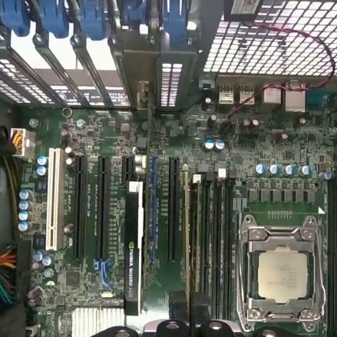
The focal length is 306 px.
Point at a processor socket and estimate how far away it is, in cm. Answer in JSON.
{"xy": [281, 277], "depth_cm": 26.2}
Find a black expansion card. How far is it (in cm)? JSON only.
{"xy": [132, 246], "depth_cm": 19.8}
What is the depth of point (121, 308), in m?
0.260
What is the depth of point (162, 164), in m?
0.271
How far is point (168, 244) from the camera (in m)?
0.267
